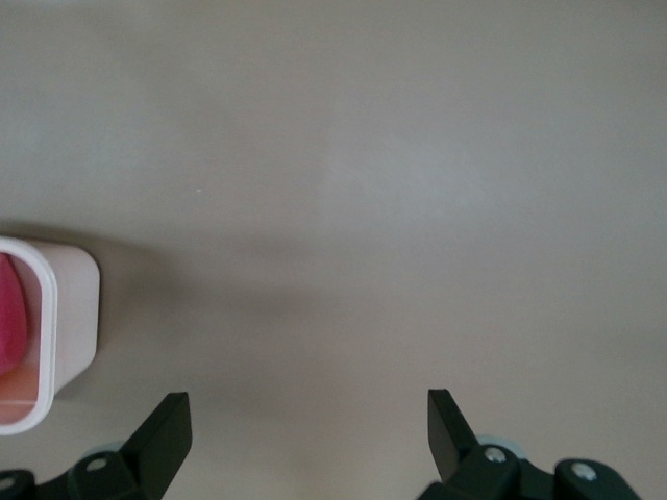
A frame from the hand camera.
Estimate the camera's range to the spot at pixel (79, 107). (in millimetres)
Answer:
559 millimetres
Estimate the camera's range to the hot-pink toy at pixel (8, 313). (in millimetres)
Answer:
522 millimetres
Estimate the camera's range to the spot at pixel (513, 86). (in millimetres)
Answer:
545 millimetres
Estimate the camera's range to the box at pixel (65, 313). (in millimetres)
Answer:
484 millimetres
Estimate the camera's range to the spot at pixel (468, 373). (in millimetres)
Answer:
601 millimetres
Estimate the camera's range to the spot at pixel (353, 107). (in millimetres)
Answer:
554 millimetres
